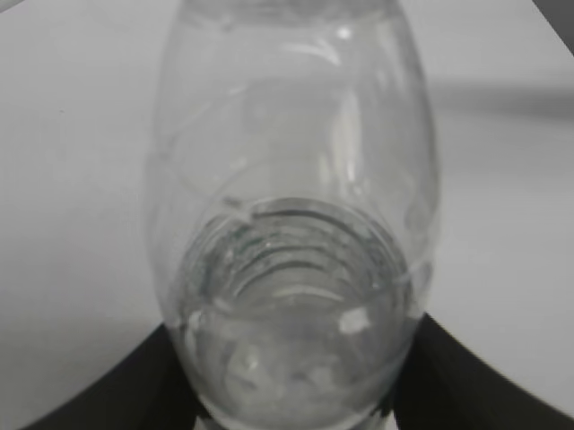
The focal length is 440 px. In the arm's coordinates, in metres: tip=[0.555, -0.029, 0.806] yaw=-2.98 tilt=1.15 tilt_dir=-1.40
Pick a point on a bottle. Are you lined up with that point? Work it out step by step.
Bottle: pixel (291, 170)
Spot straight below the gripper: (298, 408)
Offset right in the picture ≈ -0.003 m
Offset up in the picture ≈ 0.144 m
Picture right, in the arm's axes = (cos(yaw), sin(yaw)) = (cos(-2.98), sin(-2.98)) = (-0.987, -0.161)
Picture up, in the arm's axes = (-sin(yaw), cos(yaw)) = (0.161, -0.987)
Move = offset right · picture right + offset up · picture up = -0.003 · (-0.987, -0.161) + 0.144 · (0.161, -0.987) = (0.026, -0.142) m
New position = tip + move = (0.555, -0.029) + (0.026, -0.142) = (0.581, -0.171) m
Length of the move = √(0.026² + (-0.142)²) = 0.144 m
Lined up (within 0.02 m)? 0.144 ≥ 0.02, so no
